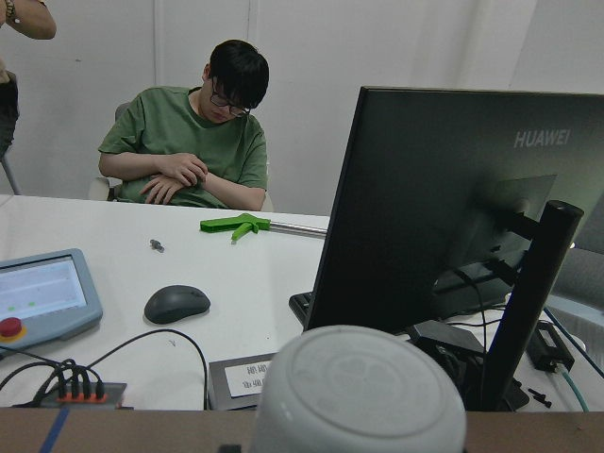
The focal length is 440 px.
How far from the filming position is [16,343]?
24.13 inches

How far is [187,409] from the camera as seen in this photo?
59.2 cm

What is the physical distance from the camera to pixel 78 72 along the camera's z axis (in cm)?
204.3

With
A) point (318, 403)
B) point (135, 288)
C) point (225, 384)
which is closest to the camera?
point (318, 403)

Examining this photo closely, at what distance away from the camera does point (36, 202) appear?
1027 millimetres

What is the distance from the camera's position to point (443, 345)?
682mm

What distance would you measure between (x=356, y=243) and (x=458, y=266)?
0.185 metres

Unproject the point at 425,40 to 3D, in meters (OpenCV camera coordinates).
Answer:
(0.598, -0.908, 2.139)

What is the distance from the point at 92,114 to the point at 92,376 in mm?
1867

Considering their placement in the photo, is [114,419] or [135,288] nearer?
[114,419]

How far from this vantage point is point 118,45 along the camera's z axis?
6.584 feet

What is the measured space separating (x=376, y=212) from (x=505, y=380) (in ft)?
1.086

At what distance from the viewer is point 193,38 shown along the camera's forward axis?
6.647 feet

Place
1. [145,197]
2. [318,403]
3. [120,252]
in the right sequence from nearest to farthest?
[318,403], [120,252], [145,197]

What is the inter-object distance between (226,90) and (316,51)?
95.4 centimetres

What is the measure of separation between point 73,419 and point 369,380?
425 millimetres

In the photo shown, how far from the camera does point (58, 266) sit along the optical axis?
77.6 cm

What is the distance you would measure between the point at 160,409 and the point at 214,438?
17.7 cm

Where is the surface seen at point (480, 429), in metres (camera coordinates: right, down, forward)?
(0.200, 0.231, 0.490)

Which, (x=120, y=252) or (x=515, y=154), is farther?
(x=120, y=252)

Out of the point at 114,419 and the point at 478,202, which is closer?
the point at 114,419

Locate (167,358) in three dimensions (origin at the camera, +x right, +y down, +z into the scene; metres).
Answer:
(-0.207, 0.203, 0.665)

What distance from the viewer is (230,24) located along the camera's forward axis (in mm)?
2013
